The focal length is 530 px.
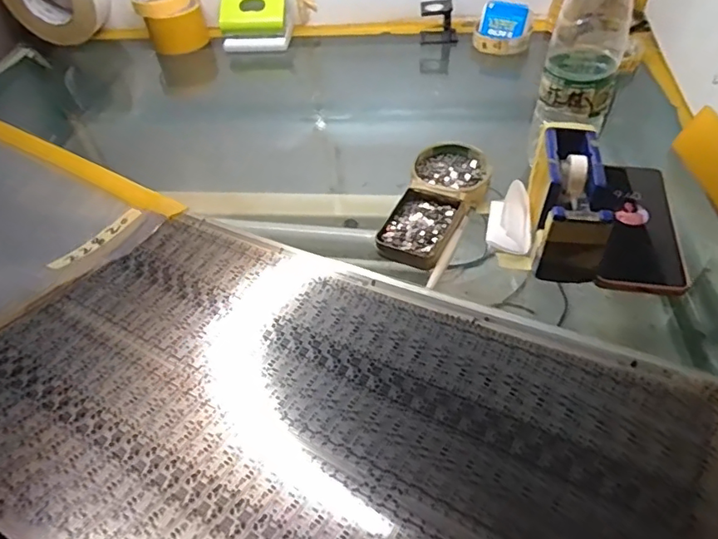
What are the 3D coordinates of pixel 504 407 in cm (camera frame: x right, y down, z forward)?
(9.8, 9.3, 35.9)

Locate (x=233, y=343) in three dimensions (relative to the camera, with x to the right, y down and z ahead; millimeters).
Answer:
(-104, 61, 441)

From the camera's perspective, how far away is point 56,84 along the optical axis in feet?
3.070

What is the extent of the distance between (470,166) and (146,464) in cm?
41.9

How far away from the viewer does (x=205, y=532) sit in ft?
1.034

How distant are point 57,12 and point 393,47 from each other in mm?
572

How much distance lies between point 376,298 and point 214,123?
0.723 meters

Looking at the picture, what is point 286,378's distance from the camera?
0.415 metres

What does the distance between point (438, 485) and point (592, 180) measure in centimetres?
27.1

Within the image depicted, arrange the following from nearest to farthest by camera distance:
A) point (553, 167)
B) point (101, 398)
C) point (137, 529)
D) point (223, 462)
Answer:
point (137, 529)
point (223, 462)
point (101, 398)
point (553, 167)

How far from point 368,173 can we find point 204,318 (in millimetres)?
850

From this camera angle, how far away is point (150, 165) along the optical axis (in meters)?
1.085

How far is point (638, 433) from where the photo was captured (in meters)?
0.317

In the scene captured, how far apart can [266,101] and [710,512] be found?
906 mm

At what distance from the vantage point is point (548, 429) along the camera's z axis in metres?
0.340

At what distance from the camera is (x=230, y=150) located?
42.53 inches

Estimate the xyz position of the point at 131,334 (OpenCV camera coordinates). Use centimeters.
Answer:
(-19.3, 5.5, 45.1)

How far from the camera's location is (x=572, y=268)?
44.4 centimetres

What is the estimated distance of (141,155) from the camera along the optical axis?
1.064m

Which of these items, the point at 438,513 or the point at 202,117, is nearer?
the point at 438,513

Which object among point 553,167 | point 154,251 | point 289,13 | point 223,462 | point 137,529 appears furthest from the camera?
point 289,13

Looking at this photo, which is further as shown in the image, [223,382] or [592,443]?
[223,382]

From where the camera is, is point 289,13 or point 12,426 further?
point 289,13
